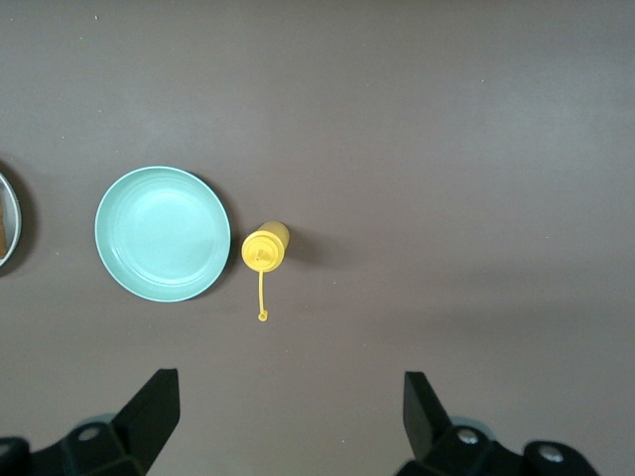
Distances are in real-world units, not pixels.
[request] Distance between the spot at (82, 314) and the spot at (250, 243) please
A rough figure will do. Spell it out.
[reply] thirty-seven centimetres
[request] Checking: how far is the spot at (250, 243) from my camera right now? A rough figure will do. Spell it out.
[reply] forty-three centimetres
[request] How far is the spot at (526, 392) to the spot at (86, 88)? A rough figure will do. Spell it out.
[reply] eighty-one centimetres
[request] What depth does the camera see the spot at (82, 314) at? A rough figure will do. Spell it out.
[reply] sixty centimetres
[request] How far into the scene is the spot at (425, 53), counting from the camera? A rough figure will do. Spell it out.
[reply] fifty-two centimetres
[request] What's the distance to the spot at (16, 347) from the camera position? A rough figure will do. Spell it out.
[reply] sixty-two centimetres
[request] How far into the scene is the spot at (86, 88), counting from the camera? A rough figure will do. Spell it out.
[reply] fifty-five centimetres
